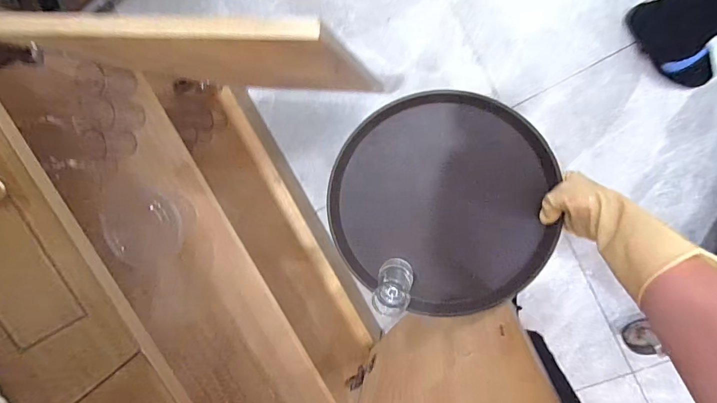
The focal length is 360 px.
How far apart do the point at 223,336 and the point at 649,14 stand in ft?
3.624

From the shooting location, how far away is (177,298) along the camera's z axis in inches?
27.54

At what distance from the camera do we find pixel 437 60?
2.851 ft

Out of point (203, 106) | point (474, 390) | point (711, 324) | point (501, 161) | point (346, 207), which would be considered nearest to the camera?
point (711, 324)

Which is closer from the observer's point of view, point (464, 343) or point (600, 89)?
point (464, 343)

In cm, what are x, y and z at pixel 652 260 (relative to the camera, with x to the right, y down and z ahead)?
(30.0, 6.0, 36.5)

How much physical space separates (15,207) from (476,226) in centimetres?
55.4

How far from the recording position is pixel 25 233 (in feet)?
1.117

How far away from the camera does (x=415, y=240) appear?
0.575 m

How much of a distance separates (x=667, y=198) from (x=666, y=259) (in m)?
0.671

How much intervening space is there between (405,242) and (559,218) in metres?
0.225

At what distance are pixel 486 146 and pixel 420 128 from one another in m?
0.101

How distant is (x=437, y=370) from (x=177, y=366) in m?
0.512

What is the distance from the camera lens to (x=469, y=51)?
0.868 m

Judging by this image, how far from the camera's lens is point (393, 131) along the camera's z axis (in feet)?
1.811

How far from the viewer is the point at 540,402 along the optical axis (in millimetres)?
376

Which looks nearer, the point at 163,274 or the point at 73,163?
the point at 73,163

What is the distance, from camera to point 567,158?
89.2 cm

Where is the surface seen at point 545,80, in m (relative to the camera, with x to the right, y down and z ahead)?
(0.455, -0.294, 0.870)

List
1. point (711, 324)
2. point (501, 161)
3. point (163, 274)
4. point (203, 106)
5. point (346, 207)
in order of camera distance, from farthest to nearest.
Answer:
point (203, 106) > point (163, 274) > point (346, 207) > point (501, 161) > point (711, 324)

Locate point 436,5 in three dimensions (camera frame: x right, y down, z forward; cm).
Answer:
(18.5, -46.6, 85.3)

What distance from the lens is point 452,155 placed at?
0.542m

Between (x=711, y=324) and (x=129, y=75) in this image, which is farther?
(x=129, y=75)
